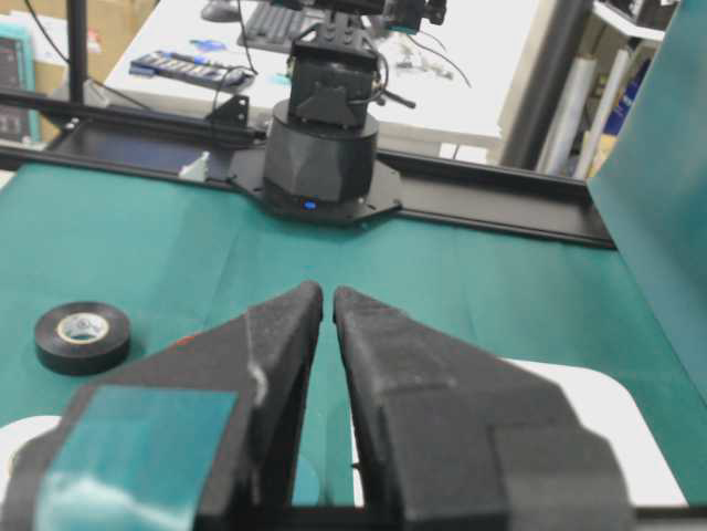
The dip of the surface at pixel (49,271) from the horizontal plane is 0 degrees.
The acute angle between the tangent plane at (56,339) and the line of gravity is 89 degrees.
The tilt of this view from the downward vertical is 60 degrees.
